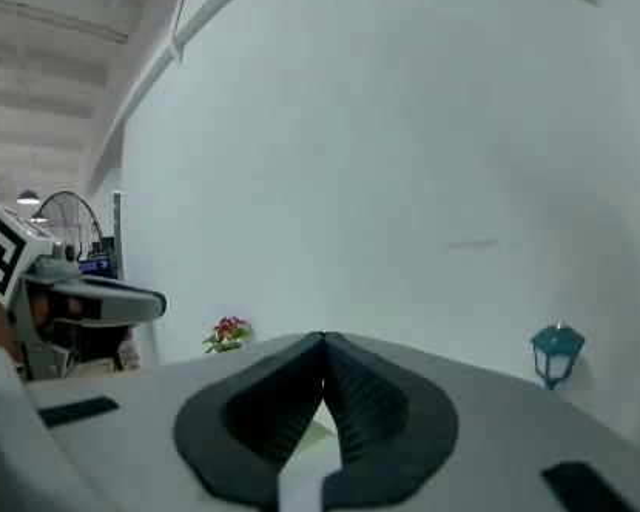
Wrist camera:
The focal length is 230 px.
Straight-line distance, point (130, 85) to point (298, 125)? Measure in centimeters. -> I'd say 187.8cm.
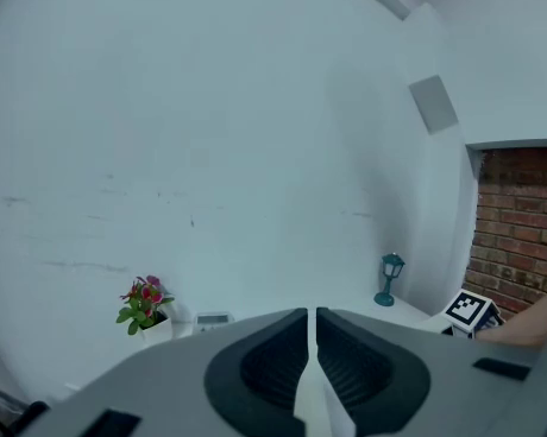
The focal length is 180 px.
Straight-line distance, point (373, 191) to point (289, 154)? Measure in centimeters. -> I'd say 30.9cm.
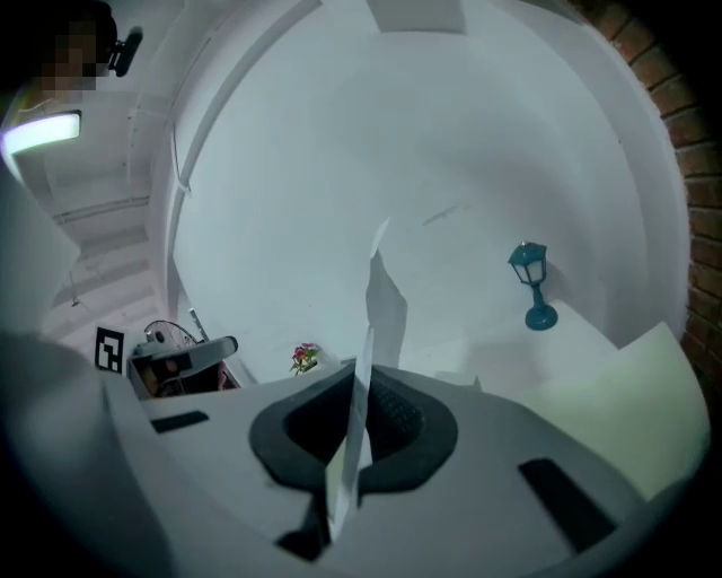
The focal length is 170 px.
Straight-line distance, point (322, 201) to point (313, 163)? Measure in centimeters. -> I'd say 12.2cm.
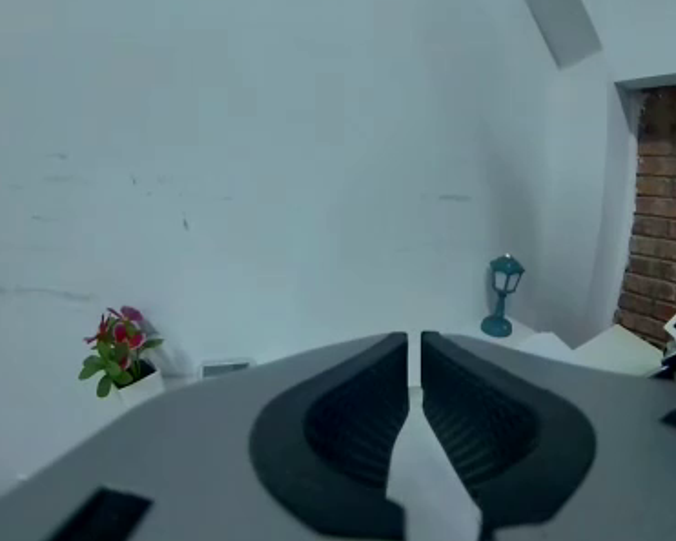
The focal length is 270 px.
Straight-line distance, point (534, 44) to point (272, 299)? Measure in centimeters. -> I'd say 88.0cm.
